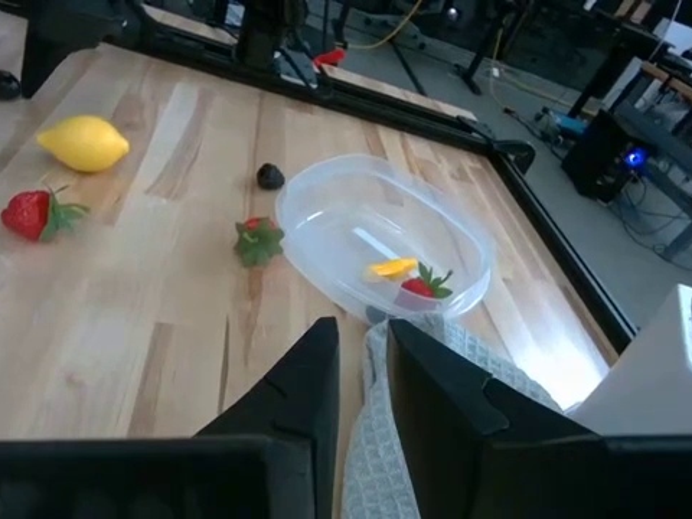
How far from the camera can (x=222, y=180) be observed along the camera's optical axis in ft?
1.379

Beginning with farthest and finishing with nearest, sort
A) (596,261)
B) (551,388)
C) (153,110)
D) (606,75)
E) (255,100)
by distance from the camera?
(606,75)
(596,261)
(255,100)
(153,110)
(551,388)

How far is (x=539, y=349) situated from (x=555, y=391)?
42mm

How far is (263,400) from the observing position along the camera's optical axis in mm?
67

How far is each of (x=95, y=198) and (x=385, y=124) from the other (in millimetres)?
419

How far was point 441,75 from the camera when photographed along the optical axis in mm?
4135

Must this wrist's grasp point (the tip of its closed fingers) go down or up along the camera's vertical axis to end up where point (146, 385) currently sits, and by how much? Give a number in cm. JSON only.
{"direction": "down", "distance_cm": 5.0}

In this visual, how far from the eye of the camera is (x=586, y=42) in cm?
431.6

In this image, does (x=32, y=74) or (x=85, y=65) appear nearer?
(x=32, y=74)

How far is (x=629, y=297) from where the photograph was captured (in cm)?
244.1

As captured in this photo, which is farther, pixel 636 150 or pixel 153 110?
pixel 636 150

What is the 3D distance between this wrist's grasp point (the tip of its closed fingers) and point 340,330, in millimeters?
227

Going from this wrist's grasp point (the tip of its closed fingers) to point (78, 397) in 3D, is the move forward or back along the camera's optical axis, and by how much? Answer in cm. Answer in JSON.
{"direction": "forward", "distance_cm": 12.4}

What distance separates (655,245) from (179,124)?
339.4 centimetres

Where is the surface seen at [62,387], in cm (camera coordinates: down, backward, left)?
(6.5, -23.4, 14.5)

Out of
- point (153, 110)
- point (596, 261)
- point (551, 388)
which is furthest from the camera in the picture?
point (596, 261)

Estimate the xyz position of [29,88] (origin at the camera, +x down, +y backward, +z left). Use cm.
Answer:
(-14.9, -39.9, 27.7)

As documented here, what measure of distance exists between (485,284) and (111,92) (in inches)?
15.86

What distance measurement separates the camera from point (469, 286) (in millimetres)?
350

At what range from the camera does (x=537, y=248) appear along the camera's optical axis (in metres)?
0.542

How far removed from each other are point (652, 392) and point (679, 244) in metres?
3.385

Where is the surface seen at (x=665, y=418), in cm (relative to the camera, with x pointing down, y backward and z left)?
(7.1, -21.4, -14.3)

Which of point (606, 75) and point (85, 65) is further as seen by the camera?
point (606, 75)

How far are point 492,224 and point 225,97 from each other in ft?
1.129

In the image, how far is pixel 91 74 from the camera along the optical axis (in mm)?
476

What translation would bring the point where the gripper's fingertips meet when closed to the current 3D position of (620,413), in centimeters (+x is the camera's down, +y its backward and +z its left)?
(5.9, -12.9, -13.0)

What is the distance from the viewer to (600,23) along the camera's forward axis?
11.904ft
